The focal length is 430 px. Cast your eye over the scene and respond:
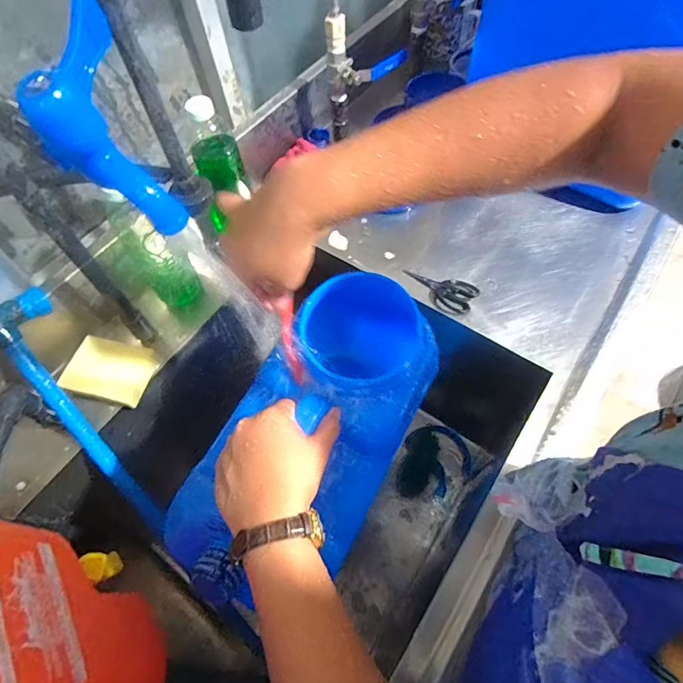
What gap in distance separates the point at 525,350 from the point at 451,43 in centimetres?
65.1

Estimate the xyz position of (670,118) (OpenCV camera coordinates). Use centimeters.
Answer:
(19.1, -12.9, 24.9)

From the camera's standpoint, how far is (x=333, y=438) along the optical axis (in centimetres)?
35.7

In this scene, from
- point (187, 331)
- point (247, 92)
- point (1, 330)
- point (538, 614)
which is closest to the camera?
point (538, 614)

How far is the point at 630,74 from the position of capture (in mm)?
254

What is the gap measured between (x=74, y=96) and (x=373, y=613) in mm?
796

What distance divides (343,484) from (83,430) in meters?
0.33

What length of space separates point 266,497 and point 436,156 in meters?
0.26

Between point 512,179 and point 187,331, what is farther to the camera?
point 187,331

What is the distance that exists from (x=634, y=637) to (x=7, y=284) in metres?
0.64

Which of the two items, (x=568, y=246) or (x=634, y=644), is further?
(x=568, y=246)

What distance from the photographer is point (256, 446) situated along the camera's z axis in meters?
0.33

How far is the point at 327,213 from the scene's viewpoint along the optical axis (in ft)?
0.98

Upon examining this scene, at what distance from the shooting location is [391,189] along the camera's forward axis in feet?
0.96

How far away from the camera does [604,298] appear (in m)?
0.59

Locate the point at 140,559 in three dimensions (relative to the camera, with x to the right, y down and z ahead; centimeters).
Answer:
(-30.4, 32.9, 64.9)

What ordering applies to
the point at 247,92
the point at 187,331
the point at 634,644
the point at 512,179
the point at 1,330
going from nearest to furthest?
1. the point at 634,644
2. the point at 512,179
3. the point at 1,330
4. the point at 187,331
5. the point at 247,92

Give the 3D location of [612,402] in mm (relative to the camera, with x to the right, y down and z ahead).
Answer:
(824, 185, 1305)

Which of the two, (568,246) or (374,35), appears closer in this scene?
(568,246)

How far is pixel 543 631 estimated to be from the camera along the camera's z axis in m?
0.24

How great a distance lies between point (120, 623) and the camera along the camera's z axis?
35.3 cm

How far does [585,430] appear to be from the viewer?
1.32 metres

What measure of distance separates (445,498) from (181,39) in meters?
0.87
